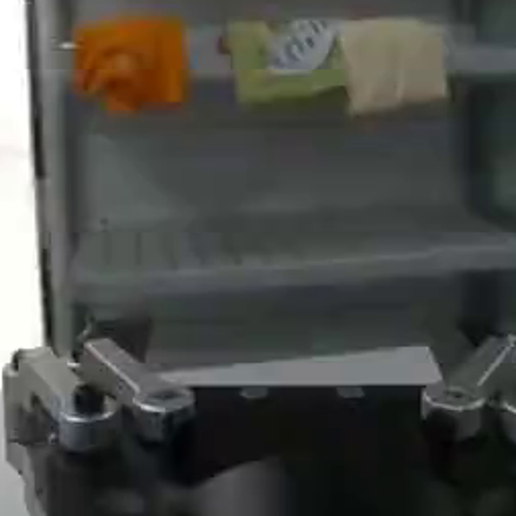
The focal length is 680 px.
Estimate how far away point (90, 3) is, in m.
1.477
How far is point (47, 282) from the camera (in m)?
1.014
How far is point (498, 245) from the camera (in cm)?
129.3
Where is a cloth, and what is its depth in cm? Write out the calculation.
Position in the image: (131, 54)
Opposite edges: (76, 65), (186, 65)
Apparent size = 186 - 76 = 110 px
Physical size: about 17.8 cm
Depth = focal length * physical size / apparent size = 680 * 17.8 / 110 = 110.0 cm
